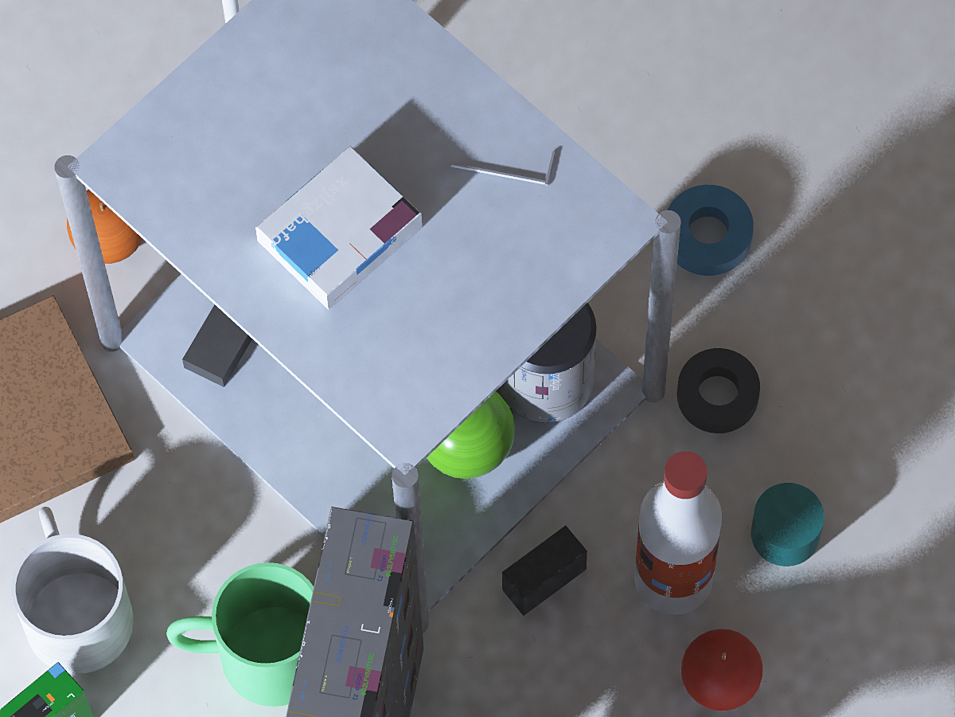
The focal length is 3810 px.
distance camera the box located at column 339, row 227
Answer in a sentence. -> I'd estimate 2.64m.
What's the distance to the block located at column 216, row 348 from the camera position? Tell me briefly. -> 2.95m or so.
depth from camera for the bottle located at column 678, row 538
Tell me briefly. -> About 2.75m.
